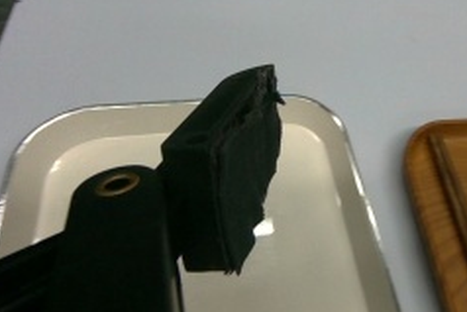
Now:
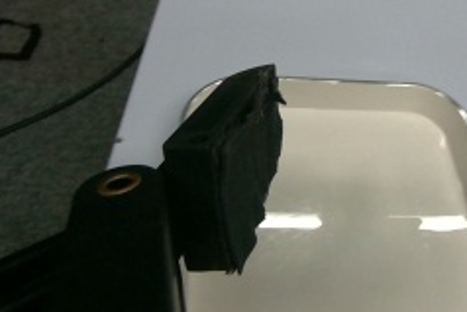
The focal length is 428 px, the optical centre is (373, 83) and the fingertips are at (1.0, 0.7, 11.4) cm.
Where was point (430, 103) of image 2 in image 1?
[305, 112]
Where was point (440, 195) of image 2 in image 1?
[317, 203]
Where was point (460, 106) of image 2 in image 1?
[333, 113]
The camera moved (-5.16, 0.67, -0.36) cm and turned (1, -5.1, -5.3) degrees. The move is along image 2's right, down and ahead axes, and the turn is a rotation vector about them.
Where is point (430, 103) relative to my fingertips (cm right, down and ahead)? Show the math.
In image 1: (305, 112)
Lens distortion: small
Corrected for the turn = (305, 112) rotated by (-1, 5.1, 5.3) degrees = (341, 115)
Disparity in x = 341 - 430 = -89 px
Pixels from centre = 341 - 373 = -32 px
Depth = (focal length × move right - pixels from centre × move ahead) / disparity = (428 × (-5.16) - (-32) × (-0.36)) / (-89) = (-2208.48 - 11.52) / (-89) = -2220 / (-89) = 24.9 cm
Right of the camera = (x - centre x) × depth / focal length = (430 - 373) × 24.9 / 428 = 3.3 cm
Down from the camera = (y - centre y) × depth / focal length = (103 - 83) × 24.9 / 428 = 1.2 cm
Offset = (right, down, depth) - fingertips = (3.3, 1.2, 24.9) - (1.0, 0.7, 11.4) = (2.3, 0.5, 13.5) cm
Is that point where the fingertips would close? no
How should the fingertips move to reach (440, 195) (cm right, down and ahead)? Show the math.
In image 1: (317, 203)
Lens distortion: small
Corrected for the turn = (317, 203) rotated by (-1, 5.1, 5.3) degrees = (344, 206)
Disparity in x = 344 - 440 = -96 px
Pixels from centre = 344 - 373 = -29 px
Depth = (focal length × move right - pixels from centre × move ahead) / disparity = (428 × (-5.16) - (-29) × (-0.36)) / (-96) = (-2208.48 - 10.44) / (-96) = -2218.92 / (-96) = 23.1 cm
Right of the camera = (x - centre x) × depth / focal length = (440 - 373) × 23.1 / 428 = 3.6 cm
Down from the camera = (y - centre y) × depth / focal length = (195 - 83) × 23.1 / 428 = 6.0 cm
Offset = (right, down, depth) - fingertips = (3.6, 6.0, 23.1) - (1.0, 0.7, 11.4) = (2.6, 5.3, 11.7) cm
Is that point where the fingertips would close? no
